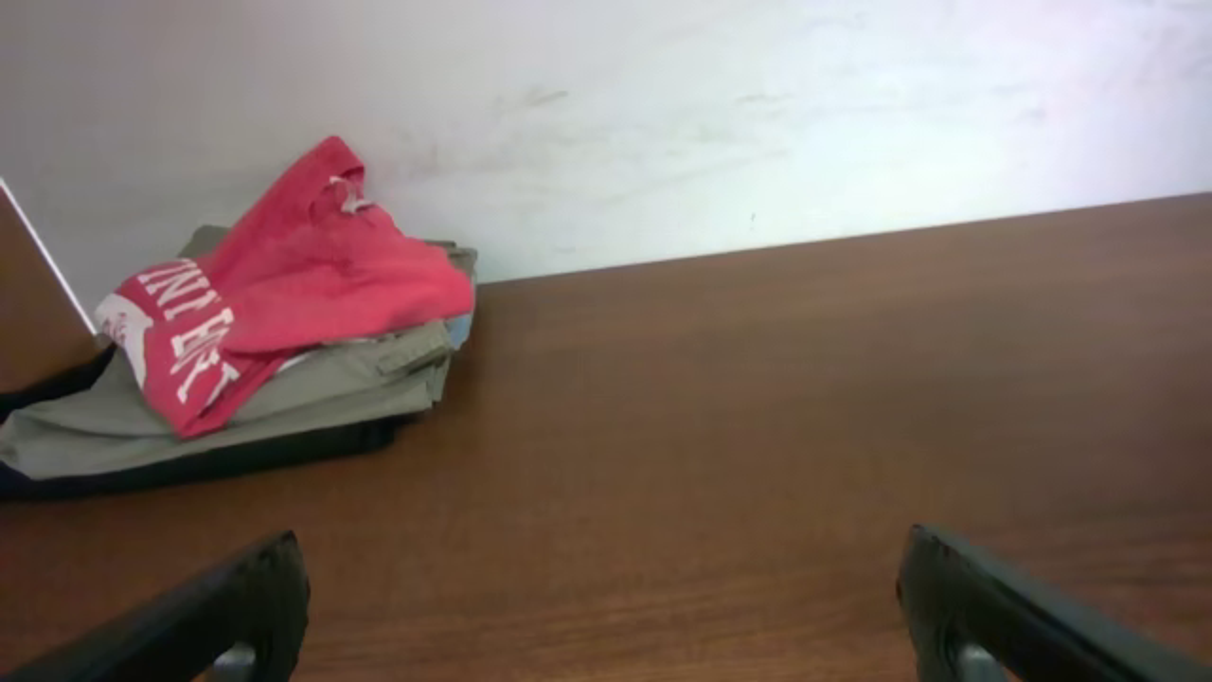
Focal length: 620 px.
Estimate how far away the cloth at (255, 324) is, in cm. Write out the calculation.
Actual size: about 19.9 cm
Endpoints: (148, 401), (395, 226)
Apparent size = sqrt((395 - 148)^2 + (401 - 226)^2) = 303 px
Depth = focal length * actual size / apparent size = 620 * 19.9 / 303 = 40.7 cm
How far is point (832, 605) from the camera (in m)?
0.273
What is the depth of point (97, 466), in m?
0.388
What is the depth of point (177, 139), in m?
0.557
